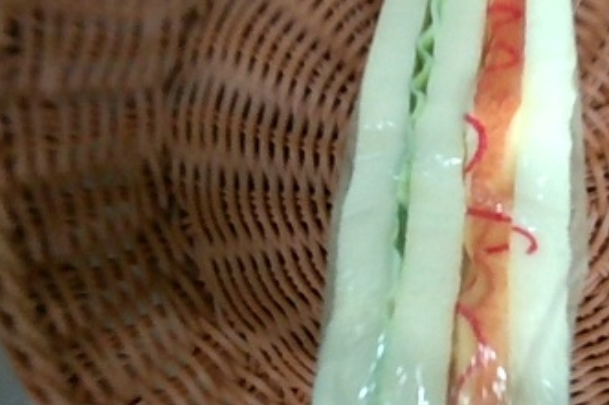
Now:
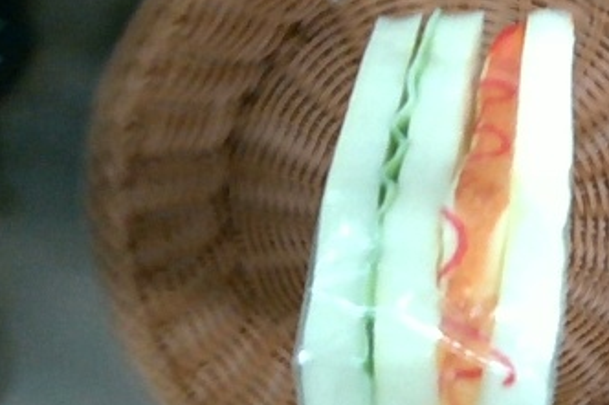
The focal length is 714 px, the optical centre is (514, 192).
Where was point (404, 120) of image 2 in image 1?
moved
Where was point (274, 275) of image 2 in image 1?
[237, 273]
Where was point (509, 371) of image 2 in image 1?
moved
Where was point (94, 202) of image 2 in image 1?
out of view
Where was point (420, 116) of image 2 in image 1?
moved
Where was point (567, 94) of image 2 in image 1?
moved
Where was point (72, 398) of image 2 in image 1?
out of view
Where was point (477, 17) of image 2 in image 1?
moved
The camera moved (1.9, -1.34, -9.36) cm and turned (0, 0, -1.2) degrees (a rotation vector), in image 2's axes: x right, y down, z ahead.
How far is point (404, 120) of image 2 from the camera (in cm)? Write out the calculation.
In image 1: it moved, so can't triangulate
Depth by eye ~ 13.0 cm
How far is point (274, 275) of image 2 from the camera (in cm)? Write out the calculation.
In image 1: (237, 273)
Lens distortion: small
Corrected for the turn = (237, 273) rotated by (0, 0, 1.2) degrees = (235, 267)
Parallax in x = 235 - 274 = -39 px
Pixels from centre = 235 - 514 = -279 px
Depth = (focal length * move right - pixels from centre * move ahead) / parallax = (714 * 1.9 - (-279) * (-9.36)) / (-39) = (1356.6 - 2611.44) / (-39) = -1254.84 / (-39) = 32.2 cm
